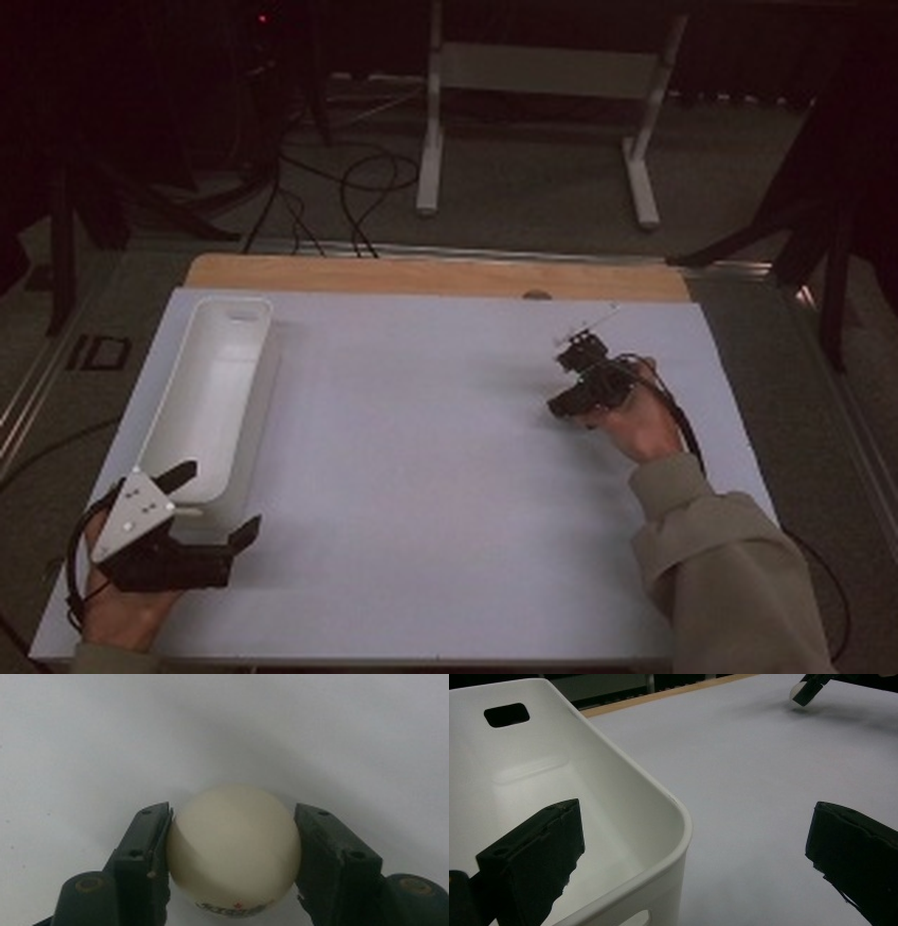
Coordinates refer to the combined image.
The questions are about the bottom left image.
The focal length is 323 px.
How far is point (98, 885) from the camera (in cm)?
6.7
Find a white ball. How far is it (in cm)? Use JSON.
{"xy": [234, 853], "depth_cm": 7.5}
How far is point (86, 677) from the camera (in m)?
0.13
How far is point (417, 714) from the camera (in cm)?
13.7
